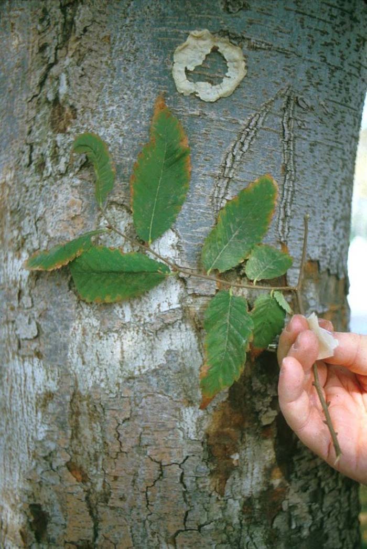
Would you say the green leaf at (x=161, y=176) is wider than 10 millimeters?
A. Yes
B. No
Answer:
A.
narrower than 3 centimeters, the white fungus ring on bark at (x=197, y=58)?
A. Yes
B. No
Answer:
B.
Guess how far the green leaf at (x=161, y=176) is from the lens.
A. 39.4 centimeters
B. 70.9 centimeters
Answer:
A.
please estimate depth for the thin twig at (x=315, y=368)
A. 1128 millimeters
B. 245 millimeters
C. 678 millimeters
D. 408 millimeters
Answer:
D.
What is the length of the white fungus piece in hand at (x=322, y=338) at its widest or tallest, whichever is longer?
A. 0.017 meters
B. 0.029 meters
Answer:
B.
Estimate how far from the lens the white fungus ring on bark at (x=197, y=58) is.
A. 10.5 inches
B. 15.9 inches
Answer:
B.
